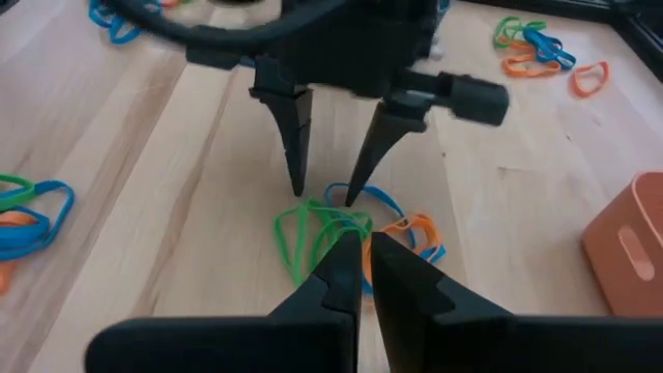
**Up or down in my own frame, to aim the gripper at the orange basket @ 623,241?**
down

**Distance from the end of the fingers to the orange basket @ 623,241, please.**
0.195 meters

